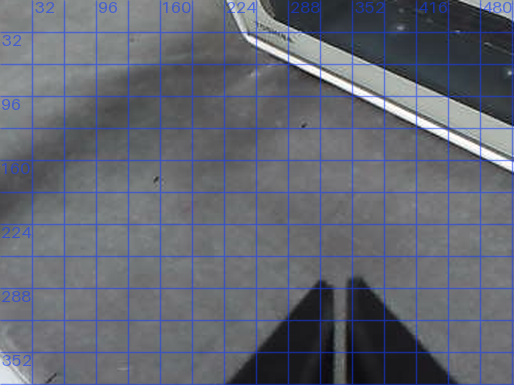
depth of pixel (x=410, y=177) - 477 mm
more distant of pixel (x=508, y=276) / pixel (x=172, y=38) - pixel (x=172, y=38)
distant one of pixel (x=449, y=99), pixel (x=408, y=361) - pixel (x=449, y=99)
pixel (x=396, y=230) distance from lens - 457 mm
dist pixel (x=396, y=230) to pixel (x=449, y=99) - 95 mm
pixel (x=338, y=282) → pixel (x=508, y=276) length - 108 mm
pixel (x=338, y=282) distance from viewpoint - 450 mm
